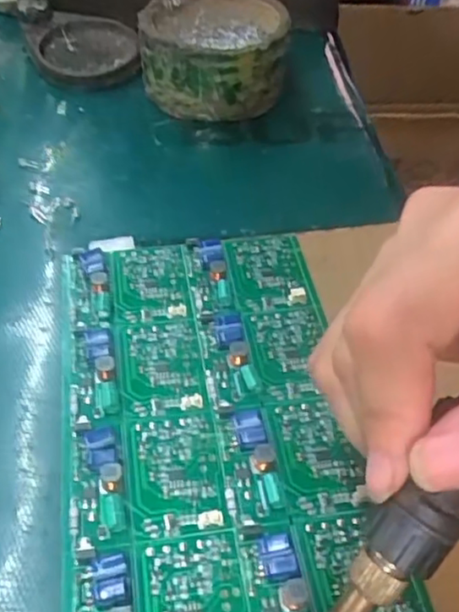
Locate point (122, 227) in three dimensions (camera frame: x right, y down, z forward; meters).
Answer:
(-0.054, -0.039, 0.311)

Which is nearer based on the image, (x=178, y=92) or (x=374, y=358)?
(x=374, y=358)

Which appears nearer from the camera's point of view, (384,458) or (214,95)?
(384,458)

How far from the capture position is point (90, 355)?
0.233 meters

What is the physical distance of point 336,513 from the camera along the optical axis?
200mm

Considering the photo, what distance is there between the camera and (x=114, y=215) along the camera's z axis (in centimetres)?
31.6

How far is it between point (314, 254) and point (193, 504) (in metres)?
0.147

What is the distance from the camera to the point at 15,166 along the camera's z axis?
1.104 ft

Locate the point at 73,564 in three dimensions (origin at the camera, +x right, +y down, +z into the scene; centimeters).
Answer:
(-4.7, 7.8, 18.2)

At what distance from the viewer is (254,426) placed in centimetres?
21.5

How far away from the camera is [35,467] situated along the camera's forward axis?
0.718ft

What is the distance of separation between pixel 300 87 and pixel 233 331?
224 mm

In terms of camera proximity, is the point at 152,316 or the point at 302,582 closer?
the point at 302,582

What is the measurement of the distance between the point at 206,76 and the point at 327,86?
9.7 centimetres

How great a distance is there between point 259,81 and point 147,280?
163mm

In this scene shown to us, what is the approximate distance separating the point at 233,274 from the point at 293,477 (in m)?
0.098

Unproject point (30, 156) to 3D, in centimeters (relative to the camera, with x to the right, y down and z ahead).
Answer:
(-10.9, -8.1, 34.1)

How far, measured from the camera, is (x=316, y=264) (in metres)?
0.300

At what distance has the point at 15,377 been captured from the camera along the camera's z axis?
0.803 ft

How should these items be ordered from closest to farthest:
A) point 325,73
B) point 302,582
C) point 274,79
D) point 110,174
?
point 302,582 → point 110,174 → point 274,79 → point 325,73

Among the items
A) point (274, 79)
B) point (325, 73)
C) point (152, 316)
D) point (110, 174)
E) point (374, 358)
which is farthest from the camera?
point (325, 73)

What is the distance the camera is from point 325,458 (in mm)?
213

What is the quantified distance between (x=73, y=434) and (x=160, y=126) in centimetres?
21.9
